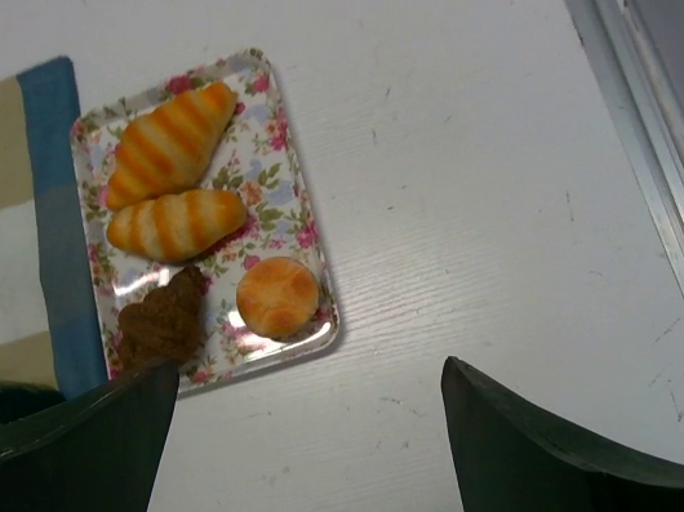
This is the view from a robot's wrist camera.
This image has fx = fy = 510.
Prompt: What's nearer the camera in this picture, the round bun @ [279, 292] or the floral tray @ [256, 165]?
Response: the round bun

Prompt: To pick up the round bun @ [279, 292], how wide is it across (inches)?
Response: 2.6 inches

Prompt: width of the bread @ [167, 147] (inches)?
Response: 2.8 inches

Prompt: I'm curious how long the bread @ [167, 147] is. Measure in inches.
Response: 5.1 inches

